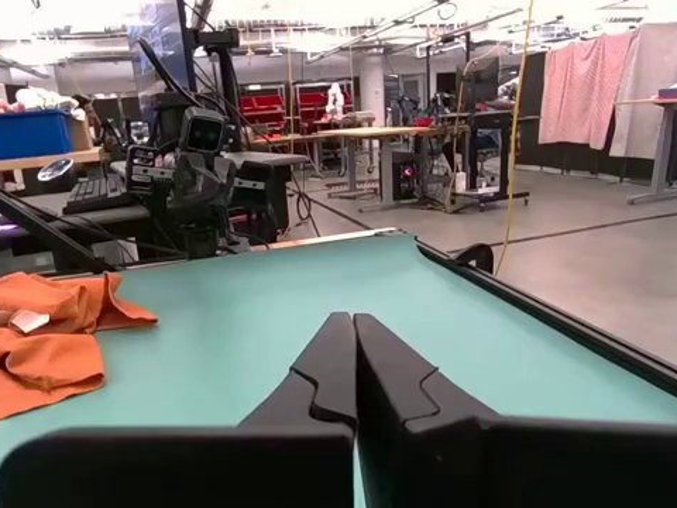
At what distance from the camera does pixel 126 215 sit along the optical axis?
1.028 metres

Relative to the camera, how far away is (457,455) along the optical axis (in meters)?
0.046

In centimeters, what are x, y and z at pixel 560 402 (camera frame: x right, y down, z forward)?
(19.9, 13.4, 42.4)

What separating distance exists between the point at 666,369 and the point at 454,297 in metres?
0.245

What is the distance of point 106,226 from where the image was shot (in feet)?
3.314

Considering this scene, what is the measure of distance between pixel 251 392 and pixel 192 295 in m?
0.257

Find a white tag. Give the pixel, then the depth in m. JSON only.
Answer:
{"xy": [27, 323], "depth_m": 0.490}

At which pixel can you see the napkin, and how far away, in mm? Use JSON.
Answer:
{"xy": [11, 346], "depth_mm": 460}

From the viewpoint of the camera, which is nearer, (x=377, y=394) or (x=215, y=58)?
(x=377, y=394)

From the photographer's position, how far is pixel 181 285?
687mm

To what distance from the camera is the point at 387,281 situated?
2.268 ft

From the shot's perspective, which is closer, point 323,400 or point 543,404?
point 323,400

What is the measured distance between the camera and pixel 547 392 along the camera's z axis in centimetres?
44.0

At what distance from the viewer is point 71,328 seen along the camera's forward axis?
1.728 feet

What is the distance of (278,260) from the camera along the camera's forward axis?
781 mm

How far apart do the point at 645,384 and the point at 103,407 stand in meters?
0.517

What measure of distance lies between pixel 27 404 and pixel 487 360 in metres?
0.468

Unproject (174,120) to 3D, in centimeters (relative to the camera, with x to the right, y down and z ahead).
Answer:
(-23.1, -18.7, 62.0)

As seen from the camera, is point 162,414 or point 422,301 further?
point 422,301
